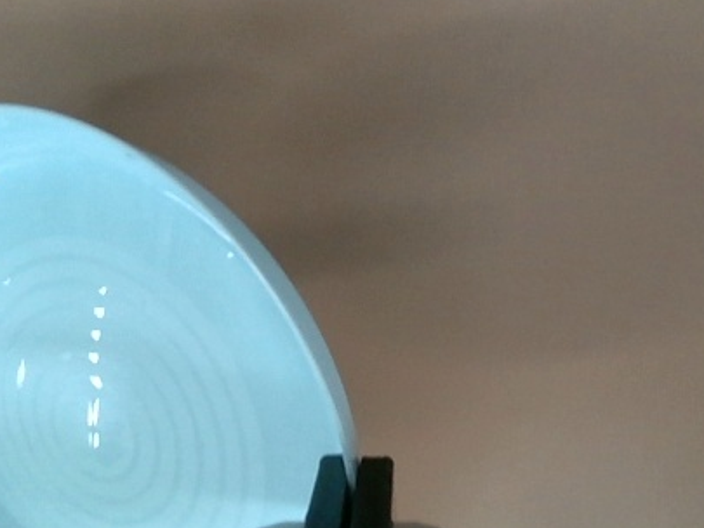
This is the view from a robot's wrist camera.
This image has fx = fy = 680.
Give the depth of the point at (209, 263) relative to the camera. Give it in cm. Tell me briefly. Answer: The point at (209, 263) sits about 17.2 cm away.
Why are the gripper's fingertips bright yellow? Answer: They aren't yellow; they're black.
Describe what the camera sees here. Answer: A shiny, pale blue round dish with faint circular ridges is partly in view on the left, over a plain brownish surface. The dark tips of the gripper are at its rim near the bottom of the photo. Small bright reflections show on the dish's glossy surface.
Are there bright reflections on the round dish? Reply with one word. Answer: Yes
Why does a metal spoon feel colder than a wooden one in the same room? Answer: Metal conducts heat away from your hand faster than wood does.
